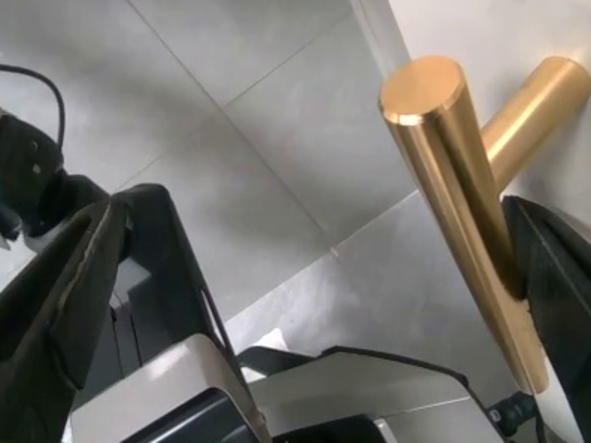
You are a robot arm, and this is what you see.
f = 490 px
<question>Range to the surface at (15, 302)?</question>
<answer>3.1 in</answer>
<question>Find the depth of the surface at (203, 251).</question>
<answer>31.1 in</answer>
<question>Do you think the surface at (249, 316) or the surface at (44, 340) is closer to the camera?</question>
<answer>the surface at (44, 340)</answer>
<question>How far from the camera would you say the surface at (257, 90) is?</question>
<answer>24.1 in</answer>
